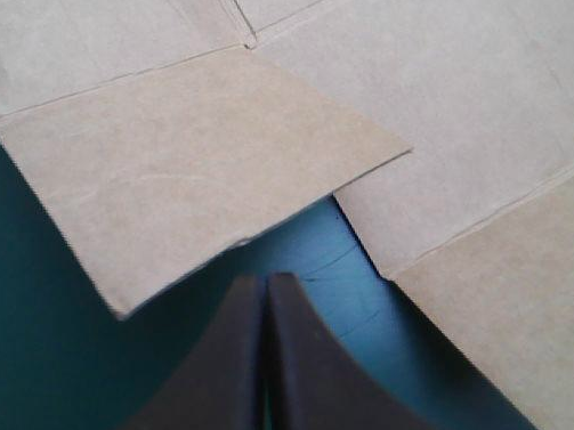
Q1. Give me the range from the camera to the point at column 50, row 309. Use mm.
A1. 199 millimeters, roughly.

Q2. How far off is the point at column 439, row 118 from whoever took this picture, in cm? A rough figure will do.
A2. Estimated at 21 centimeters.

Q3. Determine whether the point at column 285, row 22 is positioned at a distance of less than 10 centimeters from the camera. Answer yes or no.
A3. no

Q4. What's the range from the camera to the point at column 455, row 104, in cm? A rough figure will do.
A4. It's 22 centimeters away.

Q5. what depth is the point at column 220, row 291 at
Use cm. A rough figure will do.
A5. Depth: 20 centimeters.

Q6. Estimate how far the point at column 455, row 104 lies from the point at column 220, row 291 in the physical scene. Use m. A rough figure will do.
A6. About 0.11 meters.

